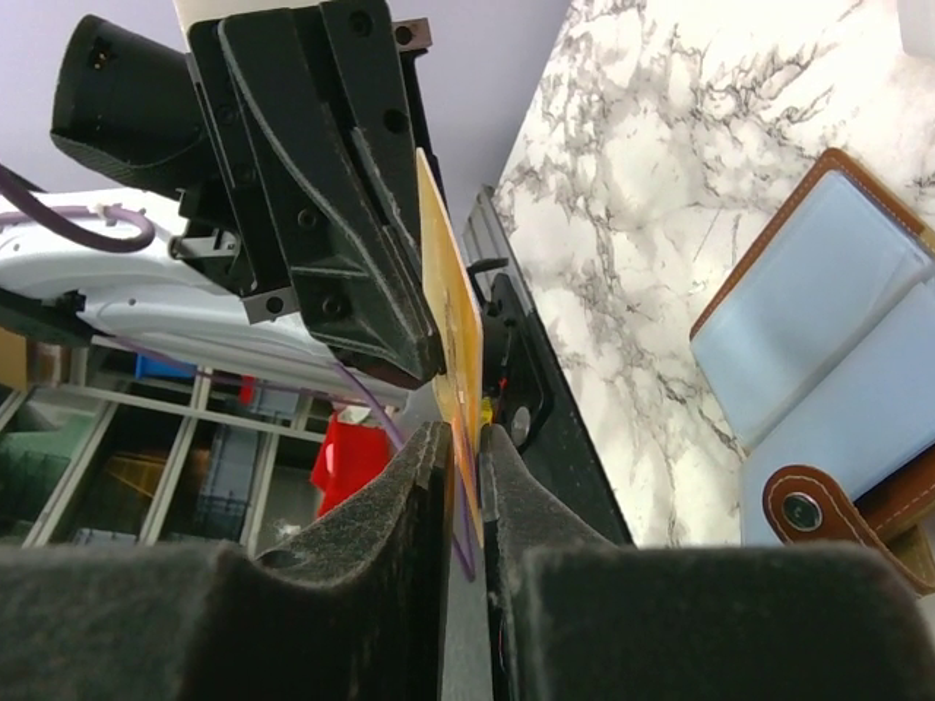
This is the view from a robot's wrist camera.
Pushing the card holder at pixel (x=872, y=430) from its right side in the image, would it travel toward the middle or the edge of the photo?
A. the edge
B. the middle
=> B.
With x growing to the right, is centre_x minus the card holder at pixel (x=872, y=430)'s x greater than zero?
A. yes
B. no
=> B.
